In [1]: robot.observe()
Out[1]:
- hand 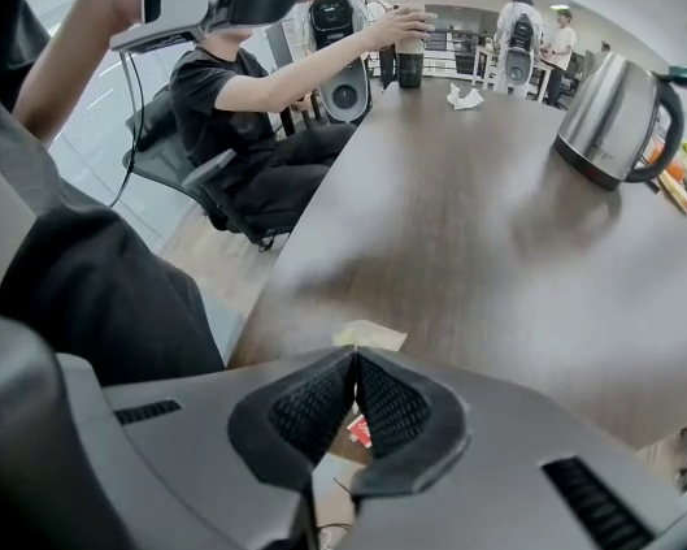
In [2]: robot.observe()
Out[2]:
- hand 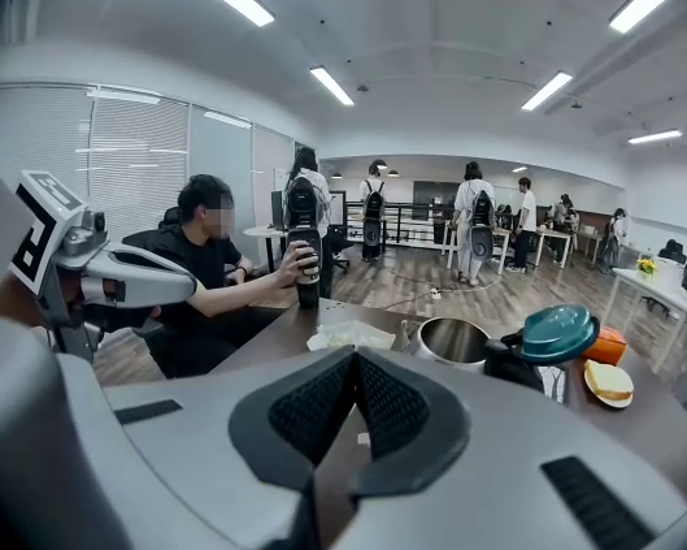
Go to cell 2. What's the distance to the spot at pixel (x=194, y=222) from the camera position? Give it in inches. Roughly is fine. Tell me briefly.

Roughly 22 in from the viewpoint.

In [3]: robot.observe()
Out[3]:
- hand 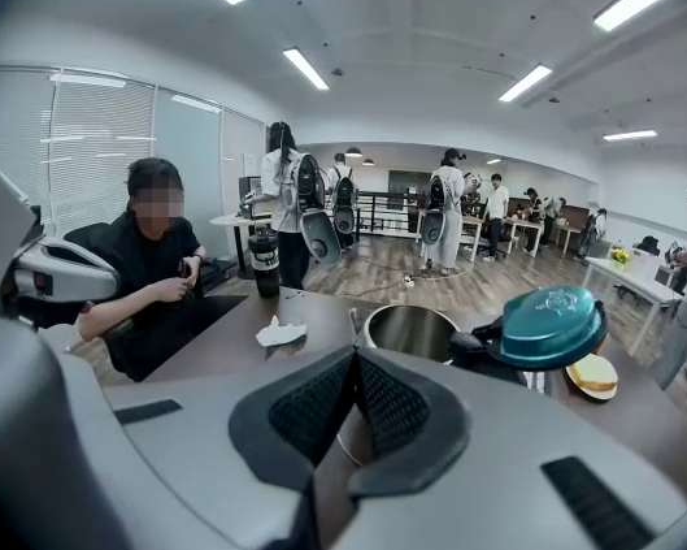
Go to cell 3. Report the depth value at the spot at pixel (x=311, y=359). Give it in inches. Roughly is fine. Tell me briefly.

The spot at pixel (x=311, y=359) sits about 4 in away.

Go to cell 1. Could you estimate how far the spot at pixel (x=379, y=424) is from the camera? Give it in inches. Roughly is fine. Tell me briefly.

3 in from the camera.

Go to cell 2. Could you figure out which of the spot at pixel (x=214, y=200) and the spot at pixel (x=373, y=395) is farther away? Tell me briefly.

My answer is the spot at pixel (x=214, y=200).

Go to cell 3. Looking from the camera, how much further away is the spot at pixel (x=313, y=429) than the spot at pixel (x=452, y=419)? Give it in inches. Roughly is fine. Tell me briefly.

By about 1 in.

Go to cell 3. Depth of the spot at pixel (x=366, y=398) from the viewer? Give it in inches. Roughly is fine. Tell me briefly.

The depth is 4 in.

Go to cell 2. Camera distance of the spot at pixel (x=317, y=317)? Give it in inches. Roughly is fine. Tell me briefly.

About 21 in.

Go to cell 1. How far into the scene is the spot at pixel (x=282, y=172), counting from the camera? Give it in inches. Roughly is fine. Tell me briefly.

It's roughly 23 in from the lens.

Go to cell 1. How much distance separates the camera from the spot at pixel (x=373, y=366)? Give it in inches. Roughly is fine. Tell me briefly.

That's 4 in.

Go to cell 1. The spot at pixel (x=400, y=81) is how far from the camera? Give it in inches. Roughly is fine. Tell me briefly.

Depth: 16 in.

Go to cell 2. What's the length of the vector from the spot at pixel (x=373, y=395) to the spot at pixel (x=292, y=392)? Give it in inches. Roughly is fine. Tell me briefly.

Around 2 in, point to point.

